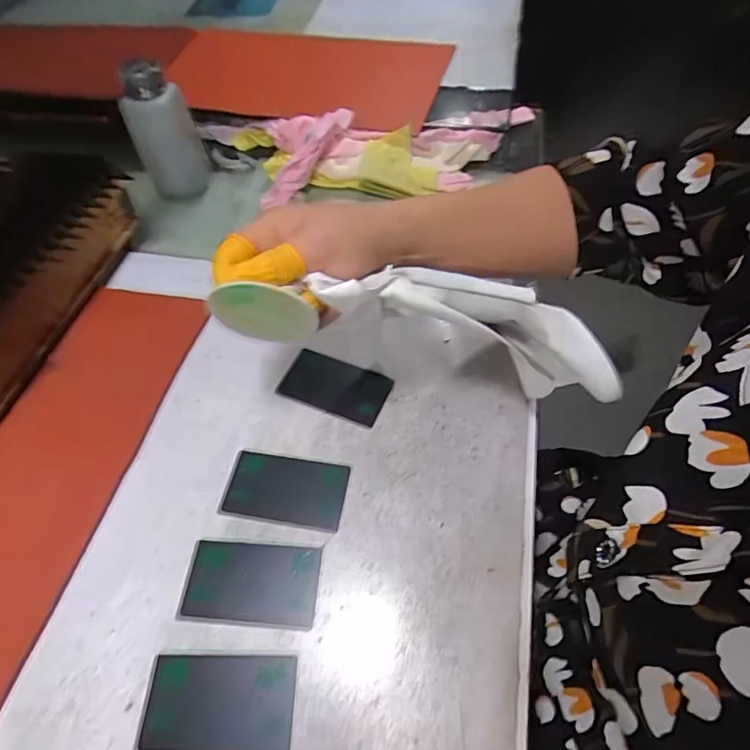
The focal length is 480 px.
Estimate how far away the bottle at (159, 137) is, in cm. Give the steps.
Opposite edges: (132, 59), (192, 198)
Actual size ≈ 15.6 cm
Size in pixels = √((192 - 132)² + (198 - 59)²) = 151 px
Depth = focal length × actual size / size in pixels = 480 × 15.6 / 151 = 49.6 cm
